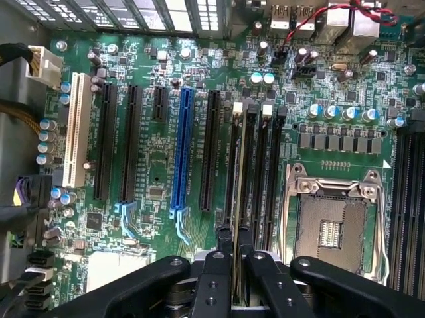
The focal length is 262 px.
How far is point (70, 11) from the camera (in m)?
0.181
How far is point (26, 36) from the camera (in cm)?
19.3
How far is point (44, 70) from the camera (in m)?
0.186
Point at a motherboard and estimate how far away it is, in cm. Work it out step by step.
Position in the image: (152, 199)
Opposite edges: (41, 169), (393, 160)
Size in the image = √((393 - 41)² + (169 - 160)²) = 352 px
Physical size ≈ 27.3 cm
Distance = focal length · physical size / size in the image = 262 · 27.3 / 352 = 20.3 cm
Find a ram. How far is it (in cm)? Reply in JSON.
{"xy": [237, 173], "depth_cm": 19.4}
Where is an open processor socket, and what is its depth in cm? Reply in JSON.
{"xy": [331, 225], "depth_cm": 19.4}
